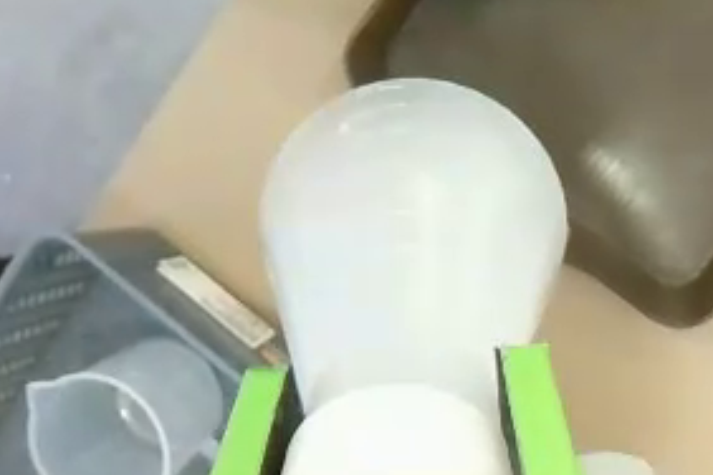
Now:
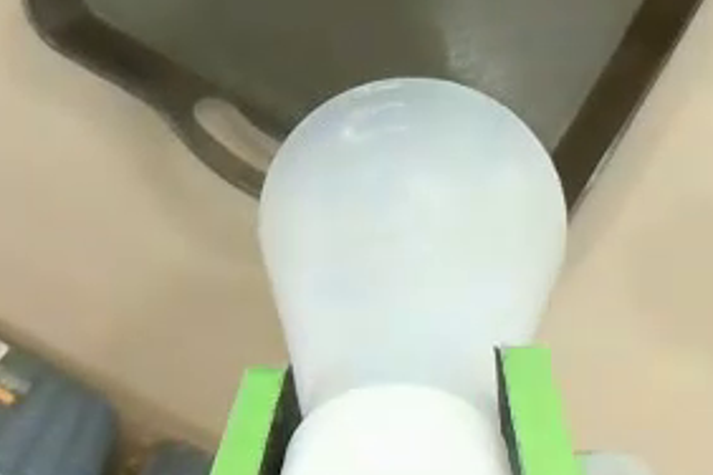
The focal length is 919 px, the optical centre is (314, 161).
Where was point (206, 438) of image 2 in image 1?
hidden
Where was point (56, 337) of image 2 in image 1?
hidden
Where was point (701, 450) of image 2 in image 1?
out of view
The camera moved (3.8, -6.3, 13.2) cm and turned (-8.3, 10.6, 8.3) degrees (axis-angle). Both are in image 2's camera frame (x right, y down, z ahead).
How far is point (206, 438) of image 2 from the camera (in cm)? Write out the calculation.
Same point in image 1: hidden, so can't triangulate
Depth by eye ≈ 49.6 cm
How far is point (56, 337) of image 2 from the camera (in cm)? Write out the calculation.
Same point in image 1: hidden, so can't triangulate
Depth by eye ≈ 48.6 cm
